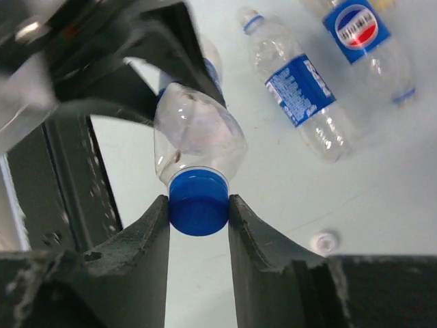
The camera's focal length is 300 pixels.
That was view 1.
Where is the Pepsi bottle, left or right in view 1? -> right
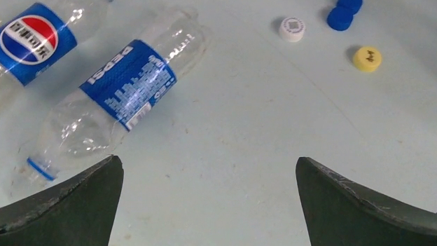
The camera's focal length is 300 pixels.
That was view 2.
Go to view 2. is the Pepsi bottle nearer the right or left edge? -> left
